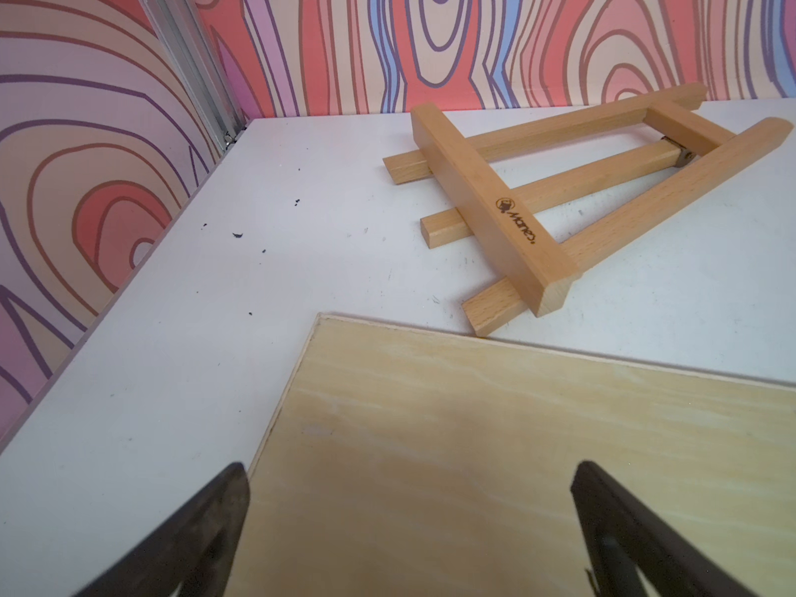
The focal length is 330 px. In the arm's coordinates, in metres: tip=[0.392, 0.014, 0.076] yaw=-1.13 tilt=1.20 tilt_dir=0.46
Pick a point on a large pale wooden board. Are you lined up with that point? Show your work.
Large pale wooden board: pixel (433, 436)
Where the gripper would land if it went straight down: (418, 522)
Error right in the picture ~ 0.008 m
Error up in the picture ~ 0.032 m
Picture right, in the arm's axes = (cos(yaw), sin(yaw)) = (cos(-1.13), sin(-1.13)) = (0.427, -0.904)
Picture up, in the arm's axes = (-sin(yaw), cos(yaw)) = (0.904, 0.427)
Move = error right * picture right + error up * picture up = 0.008 * (0.427, -0.904) + 0.032 * (0.904, 0.427) = (0.032, 0.006) m
New position = tip + move = (0.392, 0.014) + (0.032, 0.006) = (0.424, 0.020) m
Distance to move = sqrt(0.032**2 + 0.006**2) = 0.033 m
Lined up (within 0.02 m)? 0.033 >= 0.02, so no
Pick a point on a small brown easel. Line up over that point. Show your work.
Small brown easel: pixel (493, 210)
Where the gripper would land if it went straight down: (418, 522)
Error right in the picture ~ 0.048 m
Error up in the picture ~ 0.134 m
Picture right, in the arm's axes = (cos(yaw), sin(yaw)) = (cos(-1.13), sin(-1.13)) = (0.427, -0.904)
Picture up, in the arm's axes = (-sin(yaw), cos(yaw)) = (0.904, 0.427)
Move = error right * picture right + error up * picture up = 0.048 * (0.427, -0.904) + 0.134 * (0.904, 0.427) = (0.142, 0.014) m
New position = tip + move = (0.392, 0.014) + (0.142, 0.014) = (0.534, 0.028) m
Distance to move = sqrt(0.142**2 + 0.014**2) = 0.143 m
Lined up to begin with (within 0.02 m)? 0.143 >= 0.02, so no
